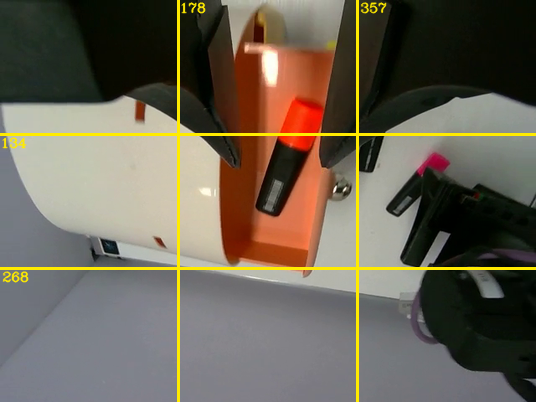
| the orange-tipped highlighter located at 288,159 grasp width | 27 millimetres |
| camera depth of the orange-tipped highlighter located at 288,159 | 262 millimetres |
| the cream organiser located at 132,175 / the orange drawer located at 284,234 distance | 151 millimetres |
